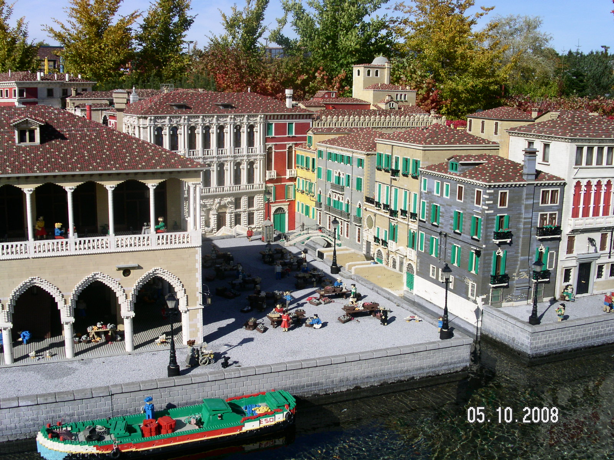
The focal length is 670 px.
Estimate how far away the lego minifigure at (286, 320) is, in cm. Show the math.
Opposite edges: (286, 311), (284, 331)
Actual span: about 8.9 cm
Span in the image = sqrt((286 - 284)^2 + (331 - 311)^2) = 20 px
Distance = focal length * actual span / span in the image = 670 * 8.9 / 20 = 298.1 cm
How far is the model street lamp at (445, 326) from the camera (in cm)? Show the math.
Opposite edges: (446, 263), (446, 338)
Actual span: about 31.7 cm
Span in the image = 338 - 263 = 75 px
Distance = focal length * actual span / span in the image = 670 * 31.7 / 75 = 283.2 cm
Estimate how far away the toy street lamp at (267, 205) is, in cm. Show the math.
Opposite edges: (268, 186), (268, 219)
Actual span: about 24.7 cm
Span in the image = 219 - 186 = 33 px
Distance = focal length * actual span / span in the image = 670 * 24.7 / 33 = 501.5 cm
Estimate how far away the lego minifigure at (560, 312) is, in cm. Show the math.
Opposite edges: (561, 302), (559, 321)
Actual span: about 8.7 cm
Span in the image = sqrt((561 - 559)^2 + (321 - 302)^2) = 19 px
Distance = focal length * actual span / span in the image = 670 * 8.7 / 19 = 306.8 cm
